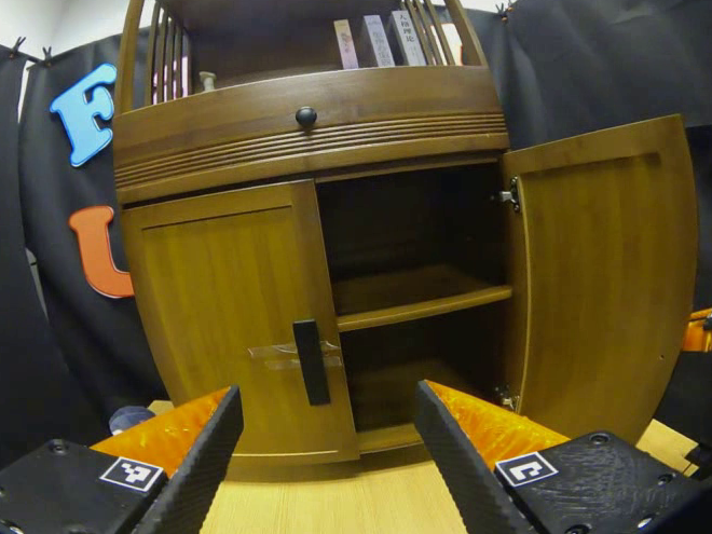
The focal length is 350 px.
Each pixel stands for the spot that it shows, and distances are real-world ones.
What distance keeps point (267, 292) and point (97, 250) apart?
0.680 metres

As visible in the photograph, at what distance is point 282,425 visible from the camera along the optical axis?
457 mm

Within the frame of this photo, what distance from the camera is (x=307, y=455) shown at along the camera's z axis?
18.70 inches

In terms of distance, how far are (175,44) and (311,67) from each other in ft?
1.078

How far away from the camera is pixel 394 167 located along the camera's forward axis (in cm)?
40.2

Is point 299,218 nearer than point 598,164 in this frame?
No

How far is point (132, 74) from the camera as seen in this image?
36.2 cm

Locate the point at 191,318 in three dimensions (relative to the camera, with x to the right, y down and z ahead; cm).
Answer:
(-20.9, 7.9, 40.3)

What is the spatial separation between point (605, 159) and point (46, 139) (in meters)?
1.237

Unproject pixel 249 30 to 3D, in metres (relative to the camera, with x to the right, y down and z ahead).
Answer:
(-0.242, -0.626, 0.602)

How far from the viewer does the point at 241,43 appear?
636 mm

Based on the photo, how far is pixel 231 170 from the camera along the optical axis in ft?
1.226

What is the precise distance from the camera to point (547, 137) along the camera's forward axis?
36.70 inches

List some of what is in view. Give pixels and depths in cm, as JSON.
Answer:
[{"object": "shoe cabinet", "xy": [305, 222], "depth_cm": 40.1}]

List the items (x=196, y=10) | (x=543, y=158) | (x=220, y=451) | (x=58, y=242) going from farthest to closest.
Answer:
(x=58, y=242), (x=196, y=10), (x=543, y=158), (x=220, y=451)

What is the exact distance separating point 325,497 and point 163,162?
0.634 meters

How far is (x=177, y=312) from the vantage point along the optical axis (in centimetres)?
39.8

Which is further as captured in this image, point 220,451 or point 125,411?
point 125,411
